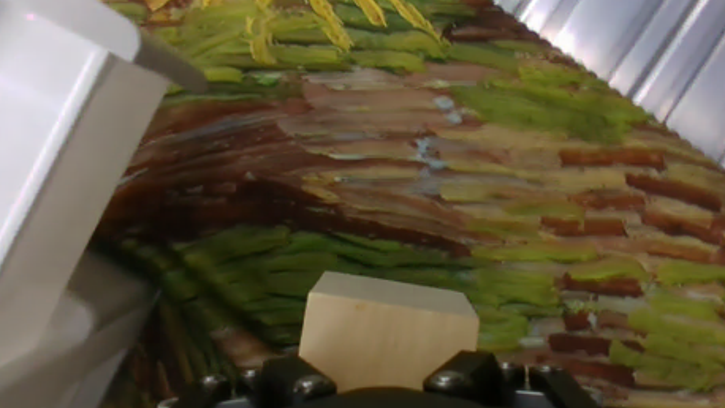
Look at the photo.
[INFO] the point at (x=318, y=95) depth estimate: 15.9 in.
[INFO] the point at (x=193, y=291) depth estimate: 16.0 in.
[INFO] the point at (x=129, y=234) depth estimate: 15.9 in.
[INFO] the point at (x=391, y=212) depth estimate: 15.9 in.
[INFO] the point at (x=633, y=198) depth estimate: 15.7 in.
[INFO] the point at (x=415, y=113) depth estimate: 15.8 in.
